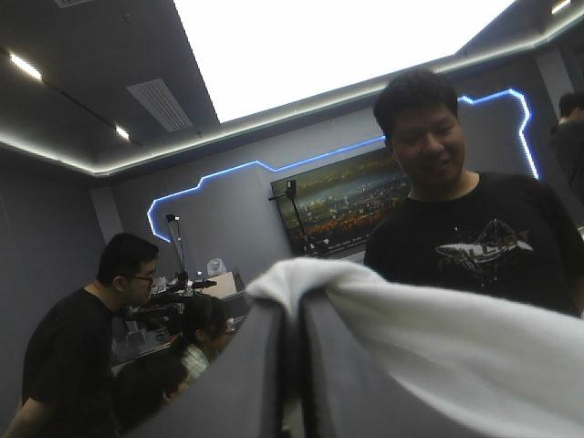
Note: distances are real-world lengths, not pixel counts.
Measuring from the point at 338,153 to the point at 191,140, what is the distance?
130.9 cm

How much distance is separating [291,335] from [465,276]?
0.69 m

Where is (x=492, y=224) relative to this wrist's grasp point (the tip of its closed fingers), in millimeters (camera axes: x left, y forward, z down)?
(-323, 602, 12)

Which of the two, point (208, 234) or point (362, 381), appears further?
point (208, 234)

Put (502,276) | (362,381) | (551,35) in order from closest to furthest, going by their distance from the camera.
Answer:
(362,381), (502,276), (551,35)

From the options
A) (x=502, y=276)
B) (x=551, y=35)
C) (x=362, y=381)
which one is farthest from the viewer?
(x=551, y=35)

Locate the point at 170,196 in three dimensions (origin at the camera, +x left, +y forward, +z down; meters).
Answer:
(1.052, 4.024, 0.001)

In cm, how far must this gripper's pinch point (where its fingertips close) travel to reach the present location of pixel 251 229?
383.8

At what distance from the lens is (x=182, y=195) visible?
159.05 inches

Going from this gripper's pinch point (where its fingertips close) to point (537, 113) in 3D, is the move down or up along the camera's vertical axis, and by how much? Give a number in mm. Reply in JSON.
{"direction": "up", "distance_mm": 755}

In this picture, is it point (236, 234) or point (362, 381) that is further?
point (236, 234)

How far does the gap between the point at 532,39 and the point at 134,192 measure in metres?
3.62

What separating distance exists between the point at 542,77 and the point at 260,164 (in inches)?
103.23

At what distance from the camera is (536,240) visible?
704 millimetres

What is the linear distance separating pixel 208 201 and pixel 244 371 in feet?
13.16

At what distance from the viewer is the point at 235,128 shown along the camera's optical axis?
3.96 m

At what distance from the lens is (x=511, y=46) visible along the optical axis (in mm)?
3751

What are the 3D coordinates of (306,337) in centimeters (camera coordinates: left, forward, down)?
(-0.4, 9.1, 2.8)

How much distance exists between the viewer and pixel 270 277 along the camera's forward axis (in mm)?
114

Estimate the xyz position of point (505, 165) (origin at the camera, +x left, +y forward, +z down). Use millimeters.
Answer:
(-1852, 3888, -265)

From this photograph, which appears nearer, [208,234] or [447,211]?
[447,211]

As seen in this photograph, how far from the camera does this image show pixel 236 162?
4076 mm

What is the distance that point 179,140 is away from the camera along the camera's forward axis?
3.94 meters

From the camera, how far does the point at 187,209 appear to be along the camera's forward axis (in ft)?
13.18

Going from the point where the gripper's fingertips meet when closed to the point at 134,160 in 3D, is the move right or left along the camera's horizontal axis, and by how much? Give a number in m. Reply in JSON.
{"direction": "left", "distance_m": 1.320}

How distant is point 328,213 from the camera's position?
3.81 m

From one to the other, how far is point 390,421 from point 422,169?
71.4cm
